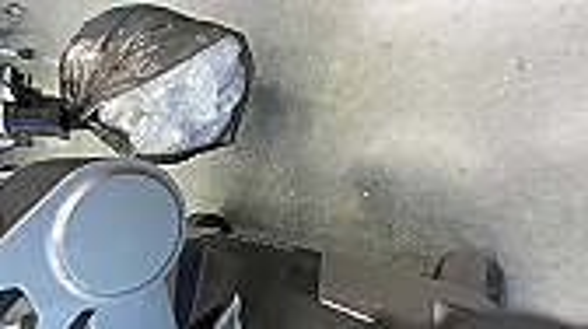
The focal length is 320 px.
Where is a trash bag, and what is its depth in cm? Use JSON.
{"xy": [159, 64], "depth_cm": 47.3}
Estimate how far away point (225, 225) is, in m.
0.791
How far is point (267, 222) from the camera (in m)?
0.736
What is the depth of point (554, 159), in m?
0.422
